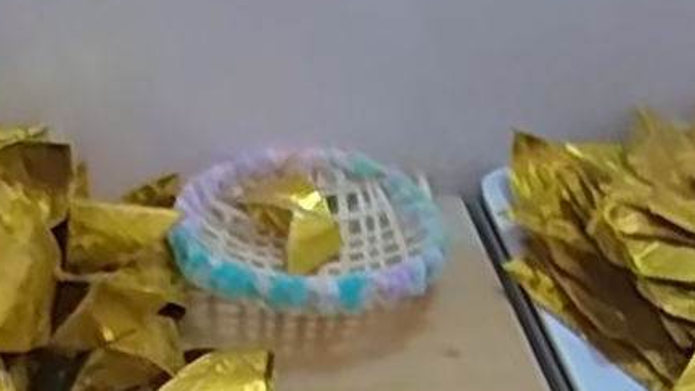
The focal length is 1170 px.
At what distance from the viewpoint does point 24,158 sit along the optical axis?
0.501 m

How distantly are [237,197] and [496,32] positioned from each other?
0.505 m

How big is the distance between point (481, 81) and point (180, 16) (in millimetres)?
310

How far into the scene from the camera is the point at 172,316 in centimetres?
47.9

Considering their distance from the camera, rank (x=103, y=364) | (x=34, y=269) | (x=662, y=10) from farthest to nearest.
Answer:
1. (x=662, y=10)
2. (x=103, y=364)
3. (x=34, y=269)

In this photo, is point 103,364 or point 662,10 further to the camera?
point 662,10

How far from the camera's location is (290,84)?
112.4 cm

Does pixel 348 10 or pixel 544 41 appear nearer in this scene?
pixel 544 41

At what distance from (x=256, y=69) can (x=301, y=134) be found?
0.075 meters

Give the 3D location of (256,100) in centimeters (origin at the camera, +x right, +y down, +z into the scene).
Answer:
(-8.8, -9.2, 114.4)

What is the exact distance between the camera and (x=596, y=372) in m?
0.478

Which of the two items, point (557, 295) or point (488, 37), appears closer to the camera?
point (557, 295)

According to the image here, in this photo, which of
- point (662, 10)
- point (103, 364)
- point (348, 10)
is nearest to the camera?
point (103, 364)

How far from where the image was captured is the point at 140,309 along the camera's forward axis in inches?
18.16

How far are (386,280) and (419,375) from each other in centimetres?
4.3

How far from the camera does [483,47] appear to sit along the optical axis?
1.026m

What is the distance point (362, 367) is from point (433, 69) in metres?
0.608

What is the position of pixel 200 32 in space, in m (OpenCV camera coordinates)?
(-0.142, -0.157, 1.147)

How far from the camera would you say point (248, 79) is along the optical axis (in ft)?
3.746

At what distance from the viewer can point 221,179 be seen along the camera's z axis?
555mm

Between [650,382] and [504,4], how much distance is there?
577mm

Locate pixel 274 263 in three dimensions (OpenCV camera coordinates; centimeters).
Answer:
(-3.4, 3.1, 54.3)

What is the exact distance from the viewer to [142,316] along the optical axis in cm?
46.3
